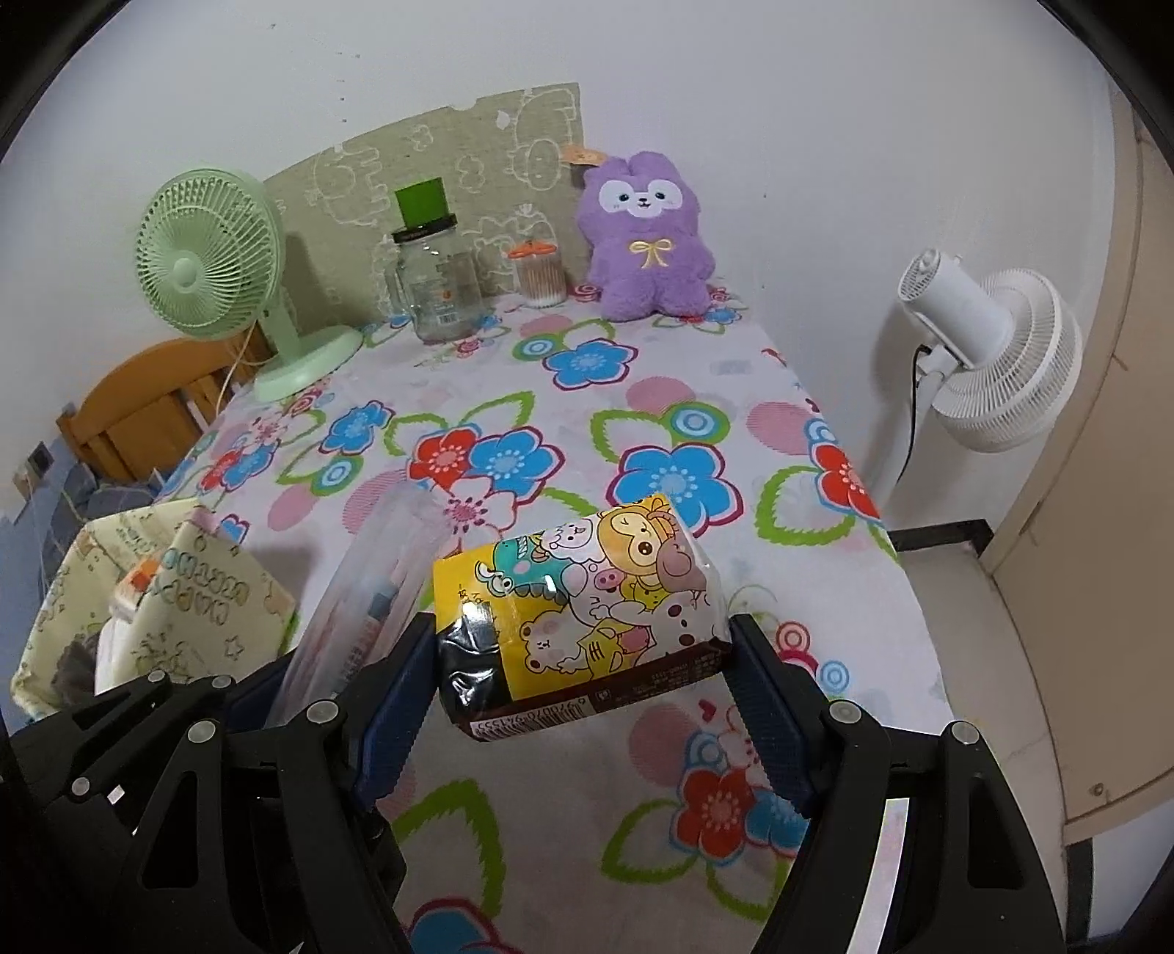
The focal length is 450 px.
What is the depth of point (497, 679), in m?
0.101
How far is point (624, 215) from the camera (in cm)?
40.2
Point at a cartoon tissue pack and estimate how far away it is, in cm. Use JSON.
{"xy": [588, 613], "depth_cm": 10.7}
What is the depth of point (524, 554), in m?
0.117
